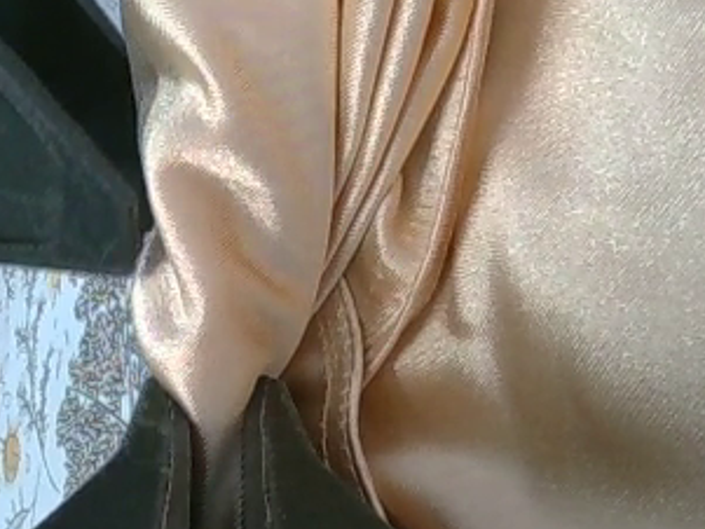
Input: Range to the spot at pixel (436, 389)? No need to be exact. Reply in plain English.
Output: 141 mm.
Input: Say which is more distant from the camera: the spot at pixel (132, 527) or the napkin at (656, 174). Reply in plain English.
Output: The napkin at (656, 174) sits farther back.
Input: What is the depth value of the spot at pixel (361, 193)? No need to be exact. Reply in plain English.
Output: Depth: 142 mm.
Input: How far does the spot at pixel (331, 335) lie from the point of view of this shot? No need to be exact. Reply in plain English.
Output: Approximately 148 mm.
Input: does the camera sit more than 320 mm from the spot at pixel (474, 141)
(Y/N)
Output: N
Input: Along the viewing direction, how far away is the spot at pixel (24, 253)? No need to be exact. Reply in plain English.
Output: Its depth is about 135 mm.
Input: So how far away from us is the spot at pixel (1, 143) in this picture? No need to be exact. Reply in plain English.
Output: About 134 mm from the camera.
